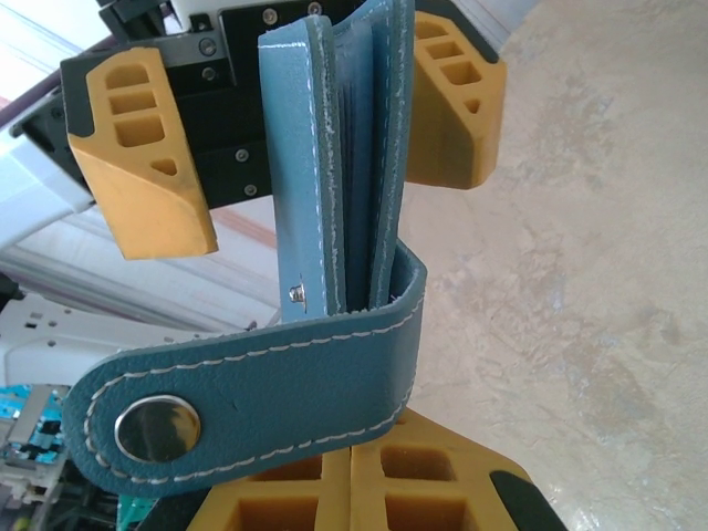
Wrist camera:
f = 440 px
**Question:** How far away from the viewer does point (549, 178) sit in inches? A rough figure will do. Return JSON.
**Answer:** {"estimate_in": 15}

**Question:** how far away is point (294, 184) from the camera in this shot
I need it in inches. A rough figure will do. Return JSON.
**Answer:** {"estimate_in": 3}

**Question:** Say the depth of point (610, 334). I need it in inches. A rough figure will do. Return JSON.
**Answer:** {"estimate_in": 11}

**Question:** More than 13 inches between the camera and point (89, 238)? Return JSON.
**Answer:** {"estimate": true}

